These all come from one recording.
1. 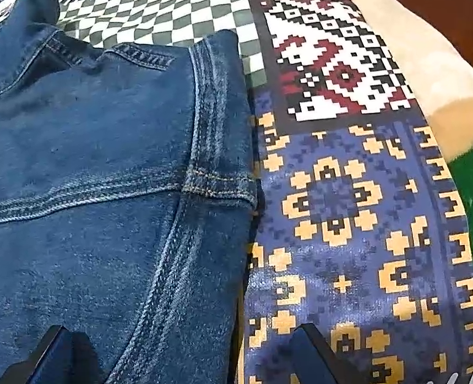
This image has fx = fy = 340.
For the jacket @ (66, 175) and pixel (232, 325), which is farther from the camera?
jacket @ (66, 175)

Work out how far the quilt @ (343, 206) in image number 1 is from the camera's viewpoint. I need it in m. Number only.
0.138

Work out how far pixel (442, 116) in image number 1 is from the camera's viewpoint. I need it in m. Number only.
0.143

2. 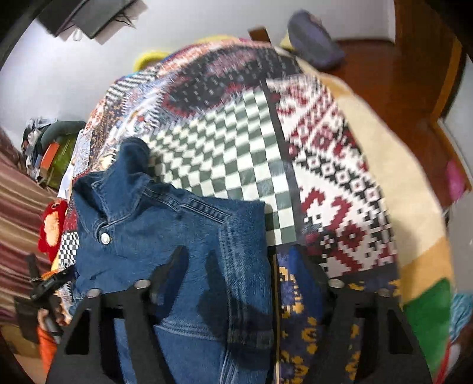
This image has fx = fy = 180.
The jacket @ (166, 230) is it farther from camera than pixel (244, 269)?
Yes.

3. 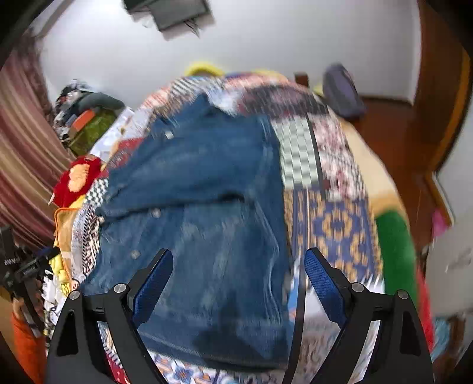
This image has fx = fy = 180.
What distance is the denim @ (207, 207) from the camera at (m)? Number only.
0.304

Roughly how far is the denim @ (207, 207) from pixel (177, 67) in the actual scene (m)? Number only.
1.510

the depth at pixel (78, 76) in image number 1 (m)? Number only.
0.209

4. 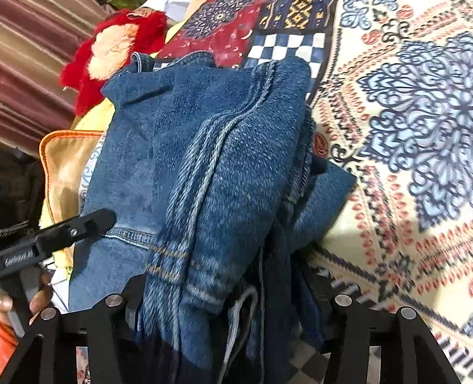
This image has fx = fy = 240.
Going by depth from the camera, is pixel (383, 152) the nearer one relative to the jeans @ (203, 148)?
No.

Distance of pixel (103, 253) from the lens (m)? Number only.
0.172

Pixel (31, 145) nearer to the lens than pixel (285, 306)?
No.

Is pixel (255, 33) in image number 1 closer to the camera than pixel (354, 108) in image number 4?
No.

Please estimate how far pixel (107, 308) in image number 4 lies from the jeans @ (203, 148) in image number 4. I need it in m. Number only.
0.067

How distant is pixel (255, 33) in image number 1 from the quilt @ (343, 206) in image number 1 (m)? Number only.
0.132

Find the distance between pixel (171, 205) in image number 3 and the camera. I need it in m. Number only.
0.327

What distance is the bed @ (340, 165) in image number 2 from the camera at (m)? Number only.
0.132

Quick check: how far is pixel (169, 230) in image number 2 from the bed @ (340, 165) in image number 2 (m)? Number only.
0.176

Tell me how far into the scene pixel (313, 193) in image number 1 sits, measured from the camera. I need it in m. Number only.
0.145

